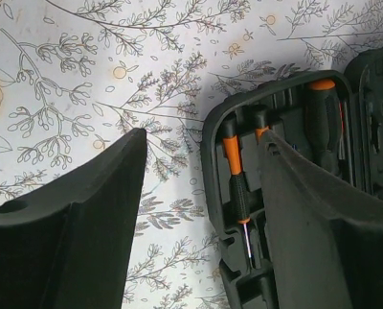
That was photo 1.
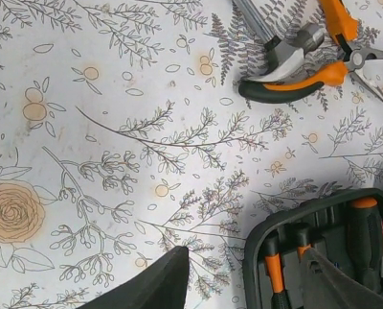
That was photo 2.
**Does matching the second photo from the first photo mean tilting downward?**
no

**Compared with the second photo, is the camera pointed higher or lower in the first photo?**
lower

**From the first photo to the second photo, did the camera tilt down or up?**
up

